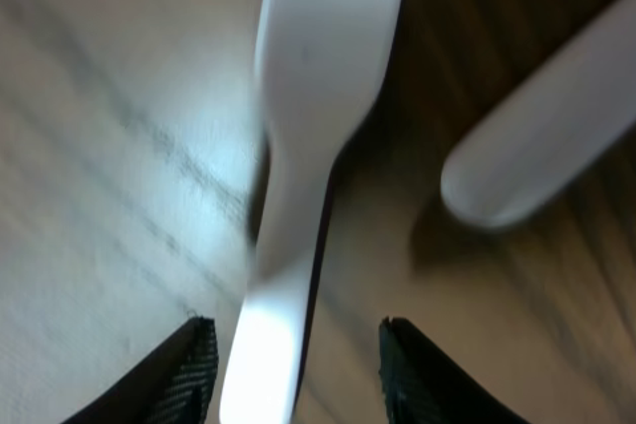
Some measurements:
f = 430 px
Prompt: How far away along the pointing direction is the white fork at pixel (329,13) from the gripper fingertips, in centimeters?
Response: 1.6cm

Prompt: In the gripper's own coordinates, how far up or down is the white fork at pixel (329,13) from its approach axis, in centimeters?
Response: 6.6cm up

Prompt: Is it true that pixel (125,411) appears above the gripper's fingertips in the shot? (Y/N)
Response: N

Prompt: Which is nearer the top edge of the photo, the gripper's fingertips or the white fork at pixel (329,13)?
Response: the white fork at pixel (329,13)

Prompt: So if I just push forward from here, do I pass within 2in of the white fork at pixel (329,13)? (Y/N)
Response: N

